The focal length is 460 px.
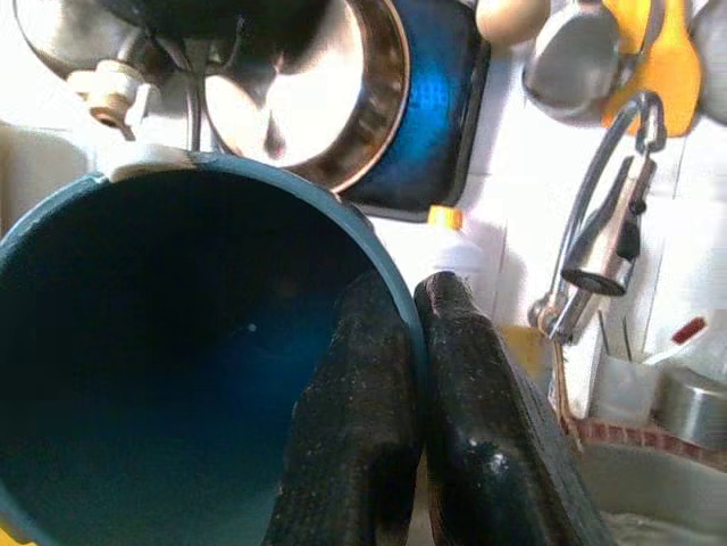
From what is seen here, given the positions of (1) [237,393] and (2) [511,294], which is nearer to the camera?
(1) [237,393]

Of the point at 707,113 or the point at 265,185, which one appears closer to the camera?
the point at 265,185

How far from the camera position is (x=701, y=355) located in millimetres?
513

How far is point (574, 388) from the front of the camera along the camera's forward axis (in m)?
0.518

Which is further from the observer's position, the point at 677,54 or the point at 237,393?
the point at 677,54

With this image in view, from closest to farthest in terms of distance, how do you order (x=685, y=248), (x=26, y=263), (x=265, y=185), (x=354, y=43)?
(x=26, y=263) → (x=265, y=185) → (x=354, y=43) → (x=685, y=248)

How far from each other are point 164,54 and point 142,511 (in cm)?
53.4

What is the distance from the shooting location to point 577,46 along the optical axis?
0.463 m

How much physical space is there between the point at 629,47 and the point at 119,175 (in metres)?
0.559

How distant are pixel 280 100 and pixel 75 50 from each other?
22.5cm

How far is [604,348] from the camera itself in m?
0.513

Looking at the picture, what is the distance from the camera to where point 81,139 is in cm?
63.9

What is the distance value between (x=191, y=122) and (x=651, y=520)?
2.246ft

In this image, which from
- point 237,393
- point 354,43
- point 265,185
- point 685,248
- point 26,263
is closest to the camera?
point 26,263

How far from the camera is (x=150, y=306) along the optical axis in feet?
0.406

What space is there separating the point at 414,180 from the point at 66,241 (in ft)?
1.569

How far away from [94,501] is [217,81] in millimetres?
540

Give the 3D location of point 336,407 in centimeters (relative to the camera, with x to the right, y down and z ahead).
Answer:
(-0.3, 1.8, 5.9)

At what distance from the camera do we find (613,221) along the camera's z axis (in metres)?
0.353

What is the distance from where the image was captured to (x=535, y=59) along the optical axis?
0.479 m

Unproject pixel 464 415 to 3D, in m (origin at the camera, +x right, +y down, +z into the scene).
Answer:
(0.013, 0.019, 0.058)

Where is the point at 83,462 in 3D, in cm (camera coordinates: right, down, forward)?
(-5.8, 4.1, 9.5)

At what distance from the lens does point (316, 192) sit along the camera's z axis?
73 millimetres
